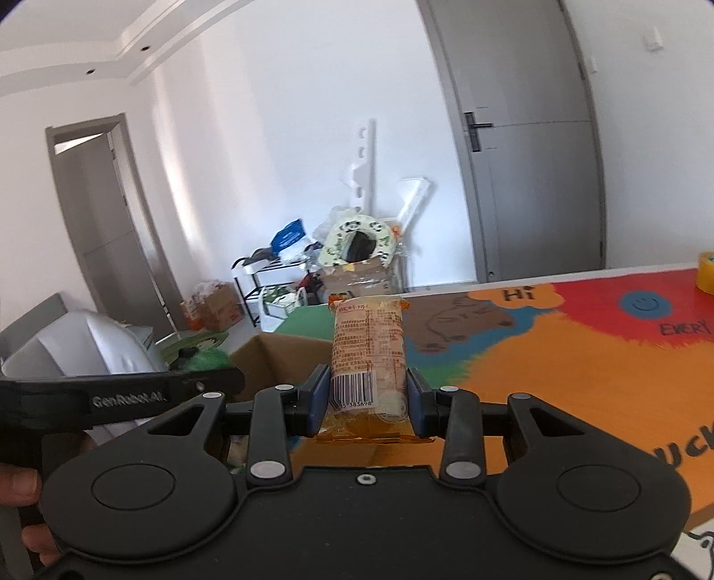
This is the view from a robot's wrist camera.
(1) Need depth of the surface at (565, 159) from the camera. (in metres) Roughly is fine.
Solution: 1.5 metres
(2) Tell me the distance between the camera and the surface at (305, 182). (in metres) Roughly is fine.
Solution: 2.0 metres
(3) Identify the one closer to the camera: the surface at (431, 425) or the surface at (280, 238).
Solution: The surface at (431, 425)
